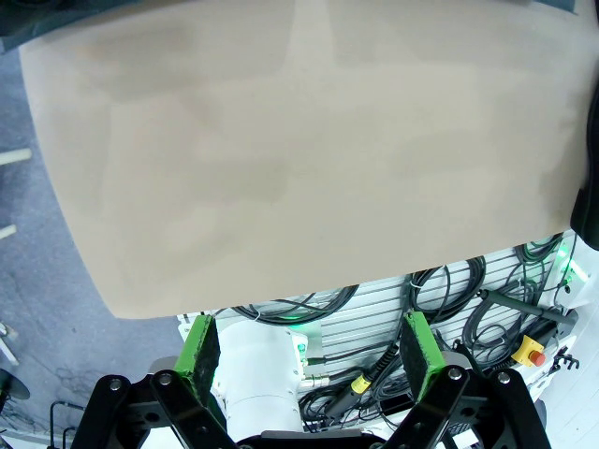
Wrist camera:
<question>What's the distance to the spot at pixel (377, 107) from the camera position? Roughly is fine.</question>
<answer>27 cm</answer>
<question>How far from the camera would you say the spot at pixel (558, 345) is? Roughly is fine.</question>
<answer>79 cm</answer>
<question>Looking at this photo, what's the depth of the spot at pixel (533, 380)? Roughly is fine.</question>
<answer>78 cm</answer>
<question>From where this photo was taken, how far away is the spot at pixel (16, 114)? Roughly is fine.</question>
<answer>90 cm</answer>
